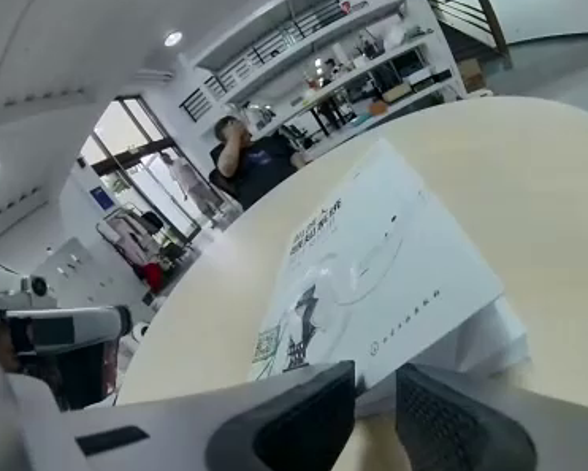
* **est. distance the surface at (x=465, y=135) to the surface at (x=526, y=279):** 263 millimeters
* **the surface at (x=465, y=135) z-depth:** 262 millimeters
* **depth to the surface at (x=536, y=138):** 158 millimeters
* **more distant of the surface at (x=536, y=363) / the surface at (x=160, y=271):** The surface at (x=160, y=271)
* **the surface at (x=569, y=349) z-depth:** 52 millimeters
